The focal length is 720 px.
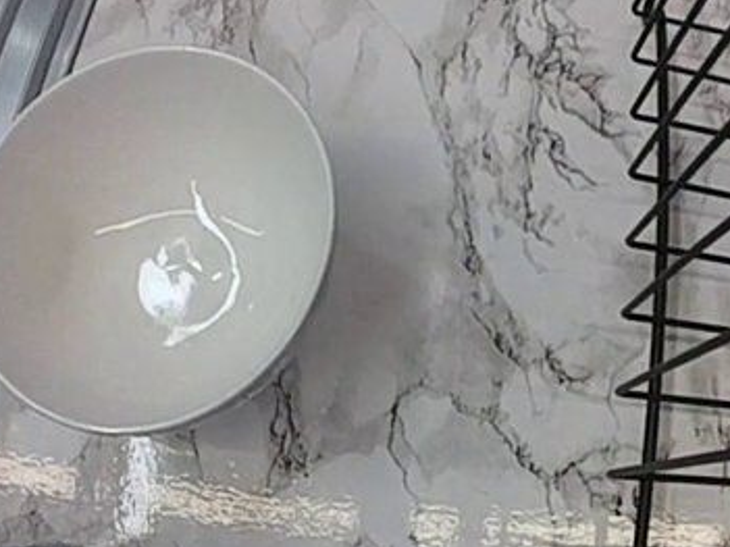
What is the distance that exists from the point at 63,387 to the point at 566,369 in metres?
0.168

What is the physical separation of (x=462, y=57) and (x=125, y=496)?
0.214 metres

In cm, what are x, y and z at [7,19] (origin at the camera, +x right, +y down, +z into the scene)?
(-17.3, -12.2, 30.2)

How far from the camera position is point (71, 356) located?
0.219 m

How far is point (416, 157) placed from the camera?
0.272m

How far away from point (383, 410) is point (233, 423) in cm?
5.2

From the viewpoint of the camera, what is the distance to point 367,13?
29.5 cm

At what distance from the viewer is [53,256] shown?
226 mm

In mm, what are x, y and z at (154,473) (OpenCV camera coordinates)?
(-75, 69, 238)

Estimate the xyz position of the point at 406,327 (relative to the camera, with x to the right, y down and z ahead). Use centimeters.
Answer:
(1.5, 1.9, 25.2)

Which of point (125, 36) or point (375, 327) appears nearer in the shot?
point (375, 327)

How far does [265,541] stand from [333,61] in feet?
0.615

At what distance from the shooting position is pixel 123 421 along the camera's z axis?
7.60 inches

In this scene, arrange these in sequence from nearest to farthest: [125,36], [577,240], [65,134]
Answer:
[65,134] → [577,240] → [125,36]

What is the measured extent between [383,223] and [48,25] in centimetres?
18.6

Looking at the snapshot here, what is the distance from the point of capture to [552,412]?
24.1 cm

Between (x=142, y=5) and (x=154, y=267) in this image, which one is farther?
(x=142, y=5)

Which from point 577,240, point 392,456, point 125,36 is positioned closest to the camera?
point 392,456

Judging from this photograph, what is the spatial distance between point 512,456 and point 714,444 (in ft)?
0.252

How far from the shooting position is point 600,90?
0.923ft

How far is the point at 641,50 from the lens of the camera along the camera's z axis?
28.8 centimetres

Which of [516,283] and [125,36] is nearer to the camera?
[516,283]

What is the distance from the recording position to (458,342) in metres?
0.250
